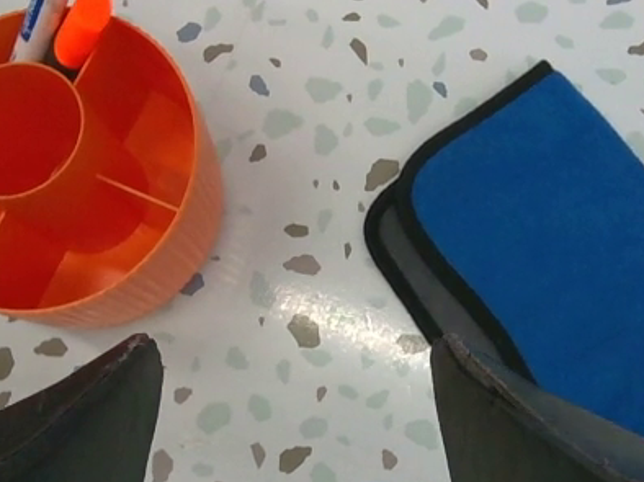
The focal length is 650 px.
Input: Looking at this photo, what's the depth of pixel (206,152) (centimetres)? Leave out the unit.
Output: 30.3
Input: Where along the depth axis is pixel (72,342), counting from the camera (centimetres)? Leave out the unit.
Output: 36.4
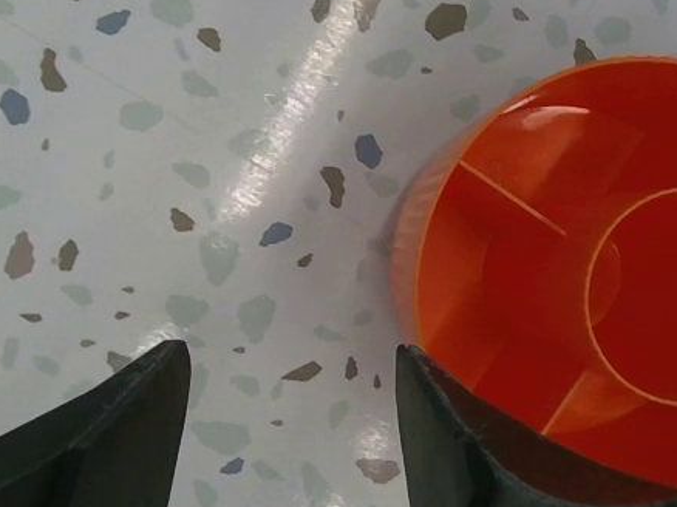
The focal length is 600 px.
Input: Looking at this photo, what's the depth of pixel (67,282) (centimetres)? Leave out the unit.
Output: 26.4
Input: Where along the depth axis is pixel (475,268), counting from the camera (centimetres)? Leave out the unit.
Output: 25.9
